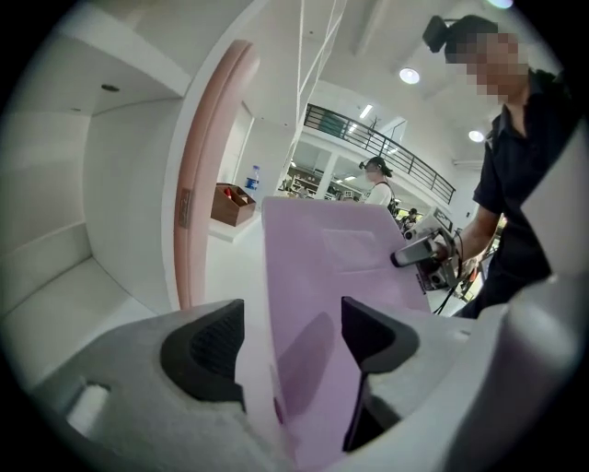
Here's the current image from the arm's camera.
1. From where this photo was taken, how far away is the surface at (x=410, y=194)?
158.9 in.
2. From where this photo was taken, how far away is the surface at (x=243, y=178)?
28.3 in.
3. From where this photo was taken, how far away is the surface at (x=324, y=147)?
149.6 in.
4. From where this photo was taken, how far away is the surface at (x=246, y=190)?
25.1 in.
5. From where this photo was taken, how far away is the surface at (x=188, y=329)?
1.7 in.
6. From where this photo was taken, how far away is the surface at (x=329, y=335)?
4.1 in.
